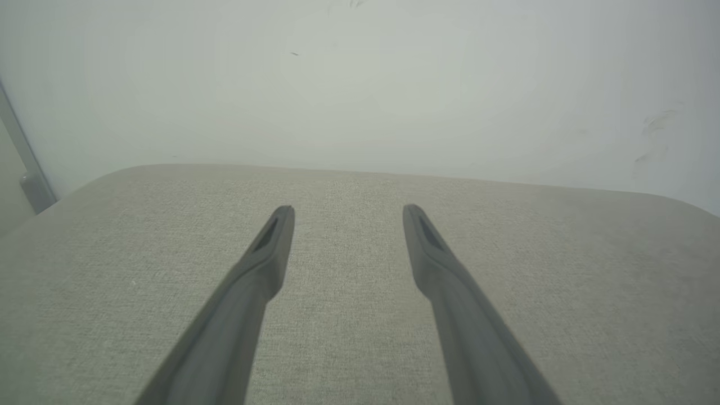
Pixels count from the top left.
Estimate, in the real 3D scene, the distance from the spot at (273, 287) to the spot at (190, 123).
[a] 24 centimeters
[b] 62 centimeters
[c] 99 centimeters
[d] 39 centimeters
b
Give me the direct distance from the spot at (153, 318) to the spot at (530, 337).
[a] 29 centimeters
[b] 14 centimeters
a
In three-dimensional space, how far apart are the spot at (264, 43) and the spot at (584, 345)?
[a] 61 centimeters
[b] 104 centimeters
a
